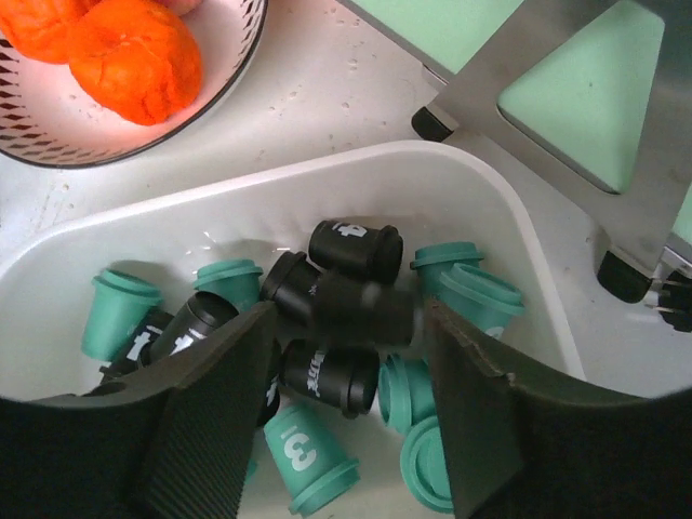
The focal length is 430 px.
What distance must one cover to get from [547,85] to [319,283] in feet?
0.433

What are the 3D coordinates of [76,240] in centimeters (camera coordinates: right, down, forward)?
(-12.9, -1.0, 19.9)

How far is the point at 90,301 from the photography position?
23.3 cm

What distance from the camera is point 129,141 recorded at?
0.865 ft

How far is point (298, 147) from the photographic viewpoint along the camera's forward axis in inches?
10.27

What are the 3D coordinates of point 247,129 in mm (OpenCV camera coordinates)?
(-65, -84, 269)

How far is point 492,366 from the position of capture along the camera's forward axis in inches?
3.46

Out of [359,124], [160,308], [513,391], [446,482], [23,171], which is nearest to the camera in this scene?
[513,391]

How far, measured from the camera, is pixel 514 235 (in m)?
0.170

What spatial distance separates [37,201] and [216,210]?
161mm

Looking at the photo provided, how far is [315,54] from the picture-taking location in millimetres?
277

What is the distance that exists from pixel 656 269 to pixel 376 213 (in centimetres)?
13.7

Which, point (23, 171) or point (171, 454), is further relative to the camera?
point (23, 171)

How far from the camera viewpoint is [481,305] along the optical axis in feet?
0.550

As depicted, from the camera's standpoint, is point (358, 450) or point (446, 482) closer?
point (446, 482)

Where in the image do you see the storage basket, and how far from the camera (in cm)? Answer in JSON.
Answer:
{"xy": [357, 183], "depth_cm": 19.8}

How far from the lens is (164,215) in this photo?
0.196 meters

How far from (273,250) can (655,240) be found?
18.3cm

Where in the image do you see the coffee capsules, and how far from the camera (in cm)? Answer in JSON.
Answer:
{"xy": [356, 251], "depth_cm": 20.6}
